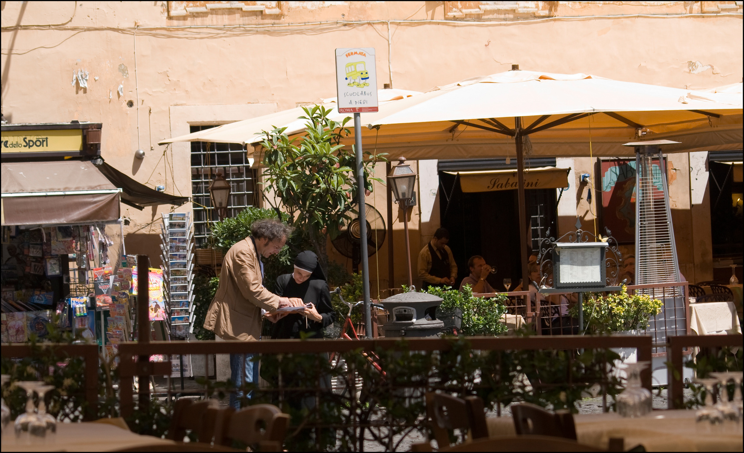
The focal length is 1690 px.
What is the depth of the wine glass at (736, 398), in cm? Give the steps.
Opposite edges: (739, 371), (739, 419)
Real span ≈ 19.3 cm
Span in the image = 419 - 371 = 48 px
Depth = focal length × real span / span in the image = 1690 × 19.3 / 48 = 679.5 cm
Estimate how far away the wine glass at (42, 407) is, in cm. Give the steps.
Opposite edges: (44, 385), (47, 434)
Real span ≈ 19.9 cm
Span in the image = √((47 - 44)² + (434 - 385)²) = 49 px
Depth = focal length × real span / span in the image = 1690 × 19.9 / 49 = 686.3 cm
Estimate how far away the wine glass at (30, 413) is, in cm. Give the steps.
Opposite edges: (28, 381), (27, 439)
Real span ≈ 23.3 cm
Span in the image = √((28 - 27)² + (439 - 381)²) = 58 px
Depth = focal length × real span / span in the image = 1690 × 23.3 / 58 = 678.9 cm
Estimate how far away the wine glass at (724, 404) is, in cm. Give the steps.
Opposite edges: (726, 371), (726, 420)
Real span ≈ 19.4 cm
Span in the image = 420 - 371 = 49 px
Depth = focal length × real span / span in the image = 1690 × 19.4 / 49 = 669.1 cm
